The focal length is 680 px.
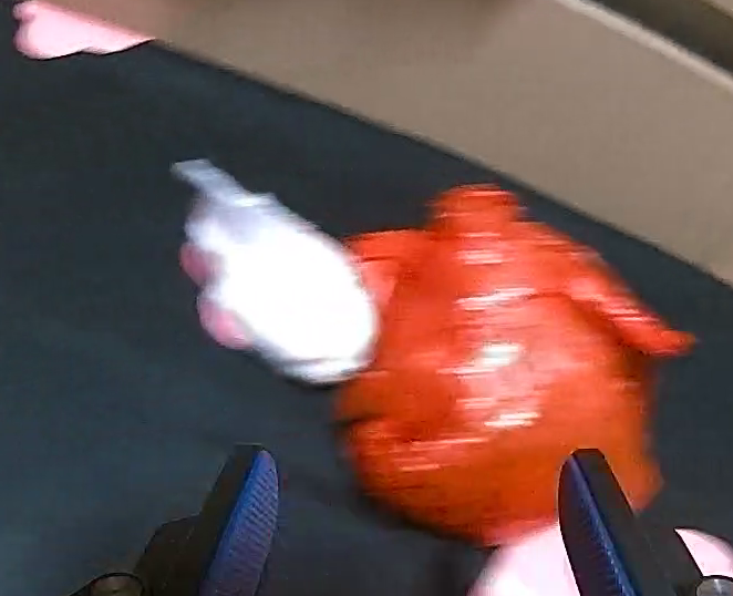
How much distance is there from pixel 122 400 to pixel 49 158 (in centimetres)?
11.6

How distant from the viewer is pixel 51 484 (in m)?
0.174

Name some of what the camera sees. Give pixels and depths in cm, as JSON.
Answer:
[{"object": "white crumpled wrapper", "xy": [279, 288], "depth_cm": 21.4}, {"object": "red crumpled bag", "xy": [503, 367], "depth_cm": 16.9}]

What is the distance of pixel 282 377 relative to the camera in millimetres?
219

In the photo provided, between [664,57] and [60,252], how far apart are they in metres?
0.266

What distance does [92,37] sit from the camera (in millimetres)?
307

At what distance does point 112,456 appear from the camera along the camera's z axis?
18.5 cm

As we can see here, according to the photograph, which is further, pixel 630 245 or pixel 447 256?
pixel 630 245

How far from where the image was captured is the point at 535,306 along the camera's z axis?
0.176m

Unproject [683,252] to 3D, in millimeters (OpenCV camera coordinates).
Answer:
(170, -24, 338)

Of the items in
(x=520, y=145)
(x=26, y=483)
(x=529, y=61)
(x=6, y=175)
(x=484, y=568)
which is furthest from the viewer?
(x=520, y=145)

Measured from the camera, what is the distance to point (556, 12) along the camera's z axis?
0.276m

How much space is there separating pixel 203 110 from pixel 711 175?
247 millimetres

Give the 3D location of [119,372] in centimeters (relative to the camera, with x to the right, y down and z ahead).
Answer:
(-7.8, 2.3, 20.3)

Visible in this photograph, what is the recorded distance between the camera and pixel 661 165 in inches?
12.19

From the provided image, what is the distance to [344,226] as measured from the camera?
0.272 m

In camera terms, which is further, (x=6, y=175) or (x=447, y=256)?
(x=6, y=175)

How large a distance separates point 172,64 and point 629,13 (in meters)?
0.218
